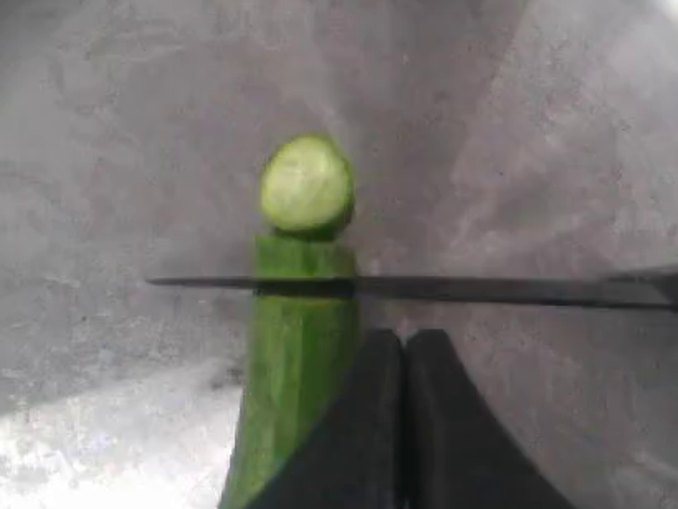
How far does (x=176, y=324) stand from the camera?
182 mm

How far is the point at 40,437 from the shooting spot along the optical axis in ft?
0.591

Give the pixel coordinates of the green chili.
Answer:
(295, 361)

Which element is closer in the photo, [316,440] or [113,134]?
[316,440]

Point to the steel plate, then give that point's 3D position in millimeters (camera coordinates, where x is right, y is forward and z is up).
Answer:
[612,61], at (66, 190, 46)

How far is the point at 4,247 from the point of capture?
180 mm

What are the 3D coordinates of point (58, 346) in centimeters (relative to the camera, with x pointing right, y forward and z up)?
(-5.9, 18.1, -1.9)

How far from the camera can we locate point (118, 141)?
0.181 meters

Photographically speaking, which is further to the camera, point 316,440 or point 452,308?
point 452,308

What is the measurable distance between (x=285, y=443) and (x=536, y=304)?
0.227 ft

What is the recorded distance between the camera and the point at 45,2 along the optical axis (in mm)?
178

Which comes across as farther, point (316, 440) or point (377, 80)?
point (377, 80)

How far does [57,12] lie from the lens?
0.587ft

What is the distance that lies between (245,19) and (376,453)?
0.126m

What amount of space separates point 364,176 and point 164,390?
6.3 centimetres

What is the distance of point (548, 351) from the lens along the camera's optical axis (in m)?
0.187

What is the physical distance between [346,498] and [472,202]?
0.118 m

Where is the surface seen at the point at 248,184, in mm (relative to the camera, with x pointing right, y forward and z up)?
(-20, 183, 16)

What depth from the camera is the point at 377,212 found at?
0.185 m
